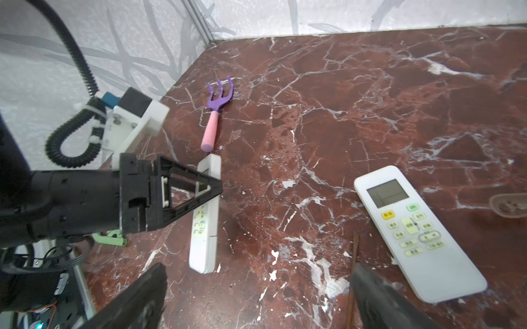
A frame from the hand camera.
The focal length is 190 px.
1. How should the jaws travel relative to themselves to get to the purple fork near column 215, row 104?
100 millimeters to the left, 6 millimeters up, 423 millimeters forward.
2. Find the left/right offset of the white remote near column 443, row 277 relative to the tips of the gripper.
179 millimeters to the right.
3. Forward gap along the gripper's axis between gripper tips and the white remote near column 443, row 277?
About 49 millimeters.
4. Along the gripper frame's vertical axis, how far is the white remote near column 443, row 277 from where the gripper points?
79 millimeters down.
